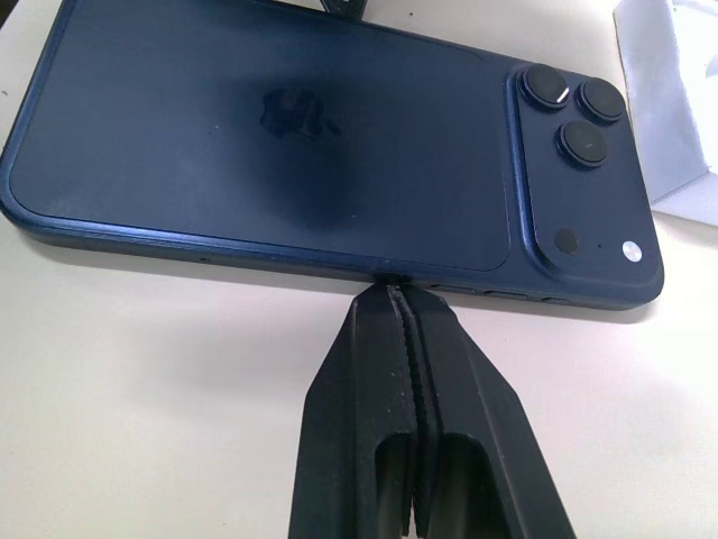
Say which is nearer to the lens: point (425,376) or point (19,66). point (425,376)
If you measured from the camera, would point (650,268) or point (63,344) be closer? point (63,344)
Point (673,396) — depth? 10.9 centimetres
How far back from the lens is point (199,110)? 9.5 centimetres
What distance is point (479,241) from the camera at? 10.0 centimetres
